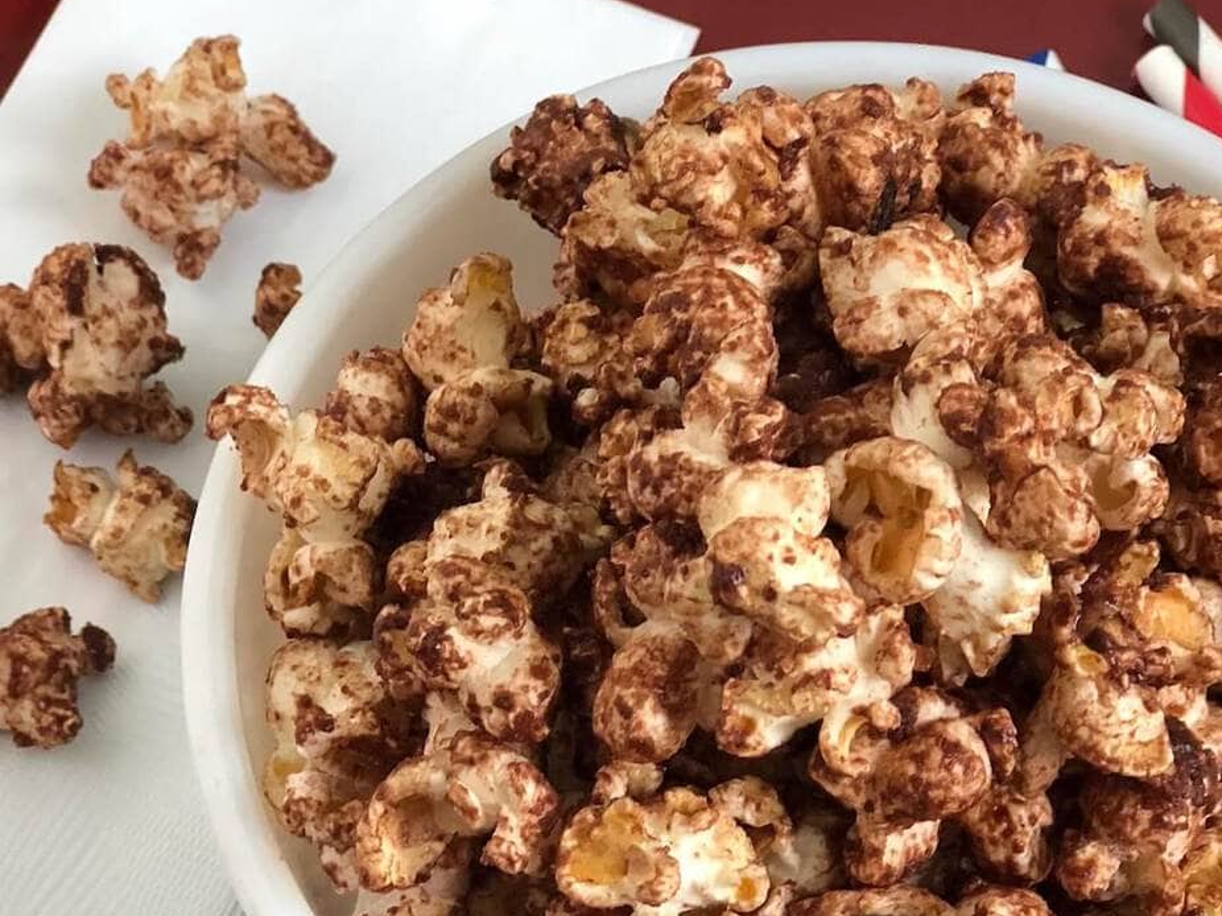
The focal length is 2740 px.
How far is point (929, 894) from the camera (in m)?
0.29
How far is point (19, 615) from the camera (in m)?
0.36
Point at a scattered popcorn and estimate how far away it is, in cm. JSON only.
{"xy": [201, 149], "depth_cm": 37.2}
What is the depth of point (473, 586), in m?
0.28
